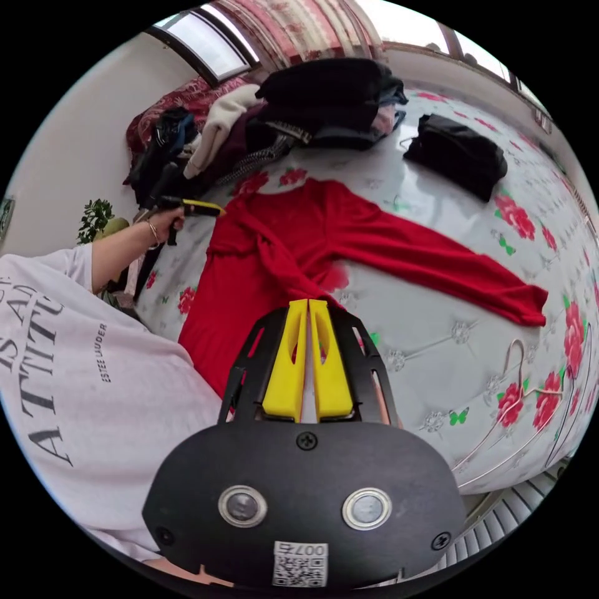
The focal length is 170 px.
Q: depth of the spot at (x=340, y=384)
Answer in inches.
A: 2.6
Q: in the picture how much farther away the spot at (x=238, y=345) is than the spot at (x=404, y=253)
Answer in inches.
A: 2.6
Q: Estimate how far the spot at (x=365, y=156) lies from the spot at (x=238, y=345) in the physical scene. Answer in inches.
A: 20.5
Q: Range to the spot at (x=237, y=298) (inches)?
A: 12.8
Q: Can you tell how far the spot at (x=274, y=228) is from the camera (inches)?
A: 13.5
